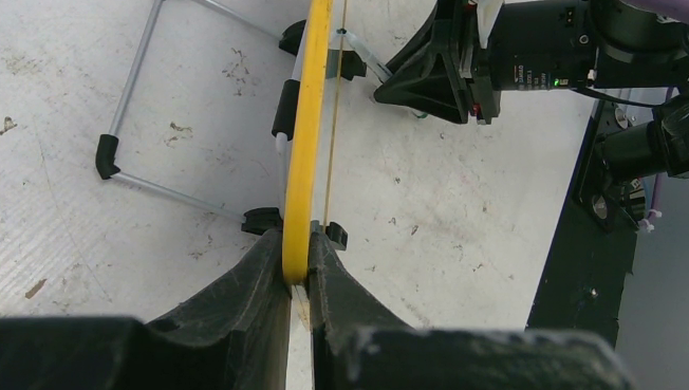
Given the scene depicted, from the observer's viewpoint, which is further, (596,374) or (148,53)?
(148,53)

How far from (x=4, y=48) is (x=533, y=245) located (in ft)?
1.555

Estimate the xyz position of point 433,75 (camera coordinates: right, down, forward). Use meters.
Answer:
(0.060, -0.081, 0.315)

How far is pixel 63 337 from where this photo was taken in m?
0.033

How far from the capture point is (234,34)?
340 millimetres

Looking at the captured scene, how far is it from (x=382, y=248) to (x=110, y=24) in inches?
10.02

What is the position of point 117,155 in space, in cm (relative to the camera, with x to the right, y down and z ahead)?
(-14.1, -2.4, 27.4)

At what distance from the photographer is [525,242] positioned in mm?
476

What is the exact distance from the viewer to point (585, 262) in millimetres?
526

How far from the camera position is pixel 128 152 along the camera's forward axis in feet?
0.910

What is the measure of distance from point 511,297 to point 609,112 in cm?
33.8

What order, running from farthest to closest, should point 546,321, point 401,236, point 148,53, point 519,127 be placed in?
1. point 519,127
2. point 546,321
3. point 401,236
4. point 148,53

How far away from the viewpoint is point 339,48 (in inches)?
14.54

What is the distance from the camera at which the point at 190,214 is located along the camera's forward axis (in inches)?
11.43

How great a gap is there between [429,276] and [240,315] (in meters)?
0.330

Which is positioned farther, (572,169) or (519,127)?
(572,169)

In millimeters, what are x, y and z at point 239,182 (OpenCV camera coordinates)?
(-73, -9, 315)

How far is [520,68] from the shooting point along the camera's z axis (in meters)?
0.289

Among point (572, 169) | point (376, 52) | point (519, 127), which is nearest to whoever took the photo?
point (376, 52)

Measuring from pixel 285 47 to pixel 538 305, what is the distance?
344 mm

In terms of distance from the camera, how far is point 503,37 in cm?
28.7

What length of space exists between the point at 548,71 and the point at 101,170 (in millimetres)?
277

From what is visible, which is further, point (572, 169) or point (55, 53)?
point (572, 169)
